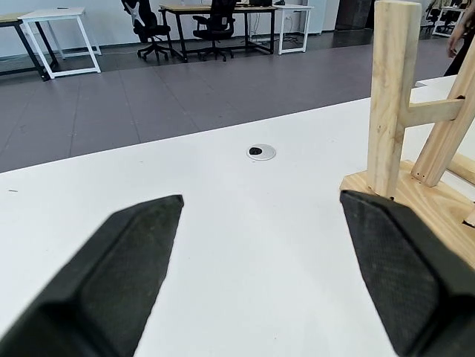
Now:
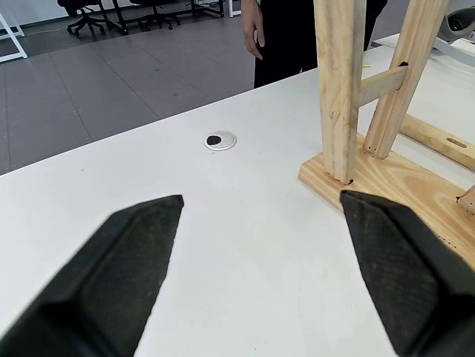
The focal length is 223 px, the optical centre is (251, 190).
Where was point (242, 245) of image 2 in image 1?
[271, 244]
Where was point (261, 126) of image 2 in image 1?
[300, 144]
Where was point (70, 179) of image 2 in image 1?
[131, 167]
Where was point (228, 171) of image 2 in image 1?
[266, 179]
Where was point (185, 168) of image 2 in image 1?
[227, 171]
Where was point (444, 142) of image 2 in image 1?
out of view
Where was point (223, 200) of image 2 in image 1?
[258, 202]
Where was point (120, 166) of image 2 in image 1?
[172, 162]
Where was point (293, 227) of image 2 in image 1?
[322, 237]
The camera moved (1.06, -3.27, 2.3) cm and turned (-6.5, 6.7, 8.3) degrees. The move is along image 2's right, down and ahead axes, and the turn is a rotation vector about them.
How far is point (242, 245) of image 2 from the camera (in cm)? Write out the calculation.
Match in image 1: (271, 244)
Lens distortion: small
Corrected for the turn = (271, 244) rotated by (6.5, -6.7, -8.3) degrees = (250, 216)
Disparity in y = 216 - 245 = -29 px
Pixels from centre = 216 - 190 = 26 px
Depth = (focal length * move down - pixels from centre * move ahead) / disparity = (223 * (-3.27) - 26 * 2.3) / (-29) = (-729.21 - 59.8) / (-29) = -789.01 / (-29) = 27.2 cm
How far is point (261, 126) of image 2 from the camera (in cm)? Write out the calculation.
Match in image 1: (300, 144)
Lens distortion: small
Corrected for the turn = (300, 144) rotated by (6.5, -6.7, -8.3) degrees = (265, 113)
Disparity in y = 113 - 126 = -13 px
Pixels from centre = 113 - 190 = -77 px
Depth = (focal length * move down - pixels from centre * move ahead) / disparity = (223 * (-3.27) - (-77) * 2.3) / (-13) = (-729.21 - (-177.1)) / (-13) = -552.11 / (-13) = 42.5 cm
